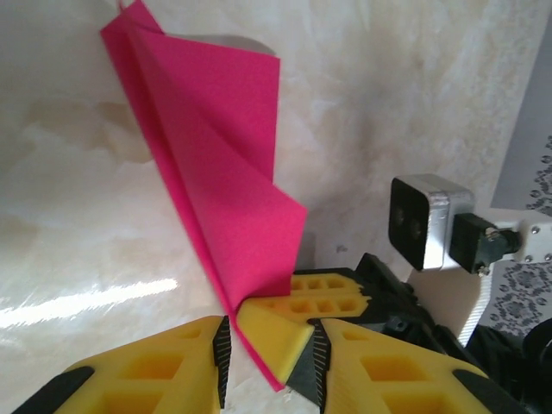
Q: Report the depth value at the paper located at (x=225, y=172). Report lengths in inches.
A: Roughly 5.2 in.
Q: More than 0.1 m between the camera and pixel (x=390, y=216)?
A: Yep.
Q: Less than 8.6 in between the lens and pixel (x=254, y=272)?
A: Yep.
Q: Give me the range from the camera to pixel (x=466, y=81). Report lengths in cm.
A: Roughly 33.5 cm.
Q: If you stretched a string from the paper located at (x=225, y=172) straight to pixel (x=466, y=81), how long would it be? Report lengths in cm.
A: About 31.5 cm, straight-line.
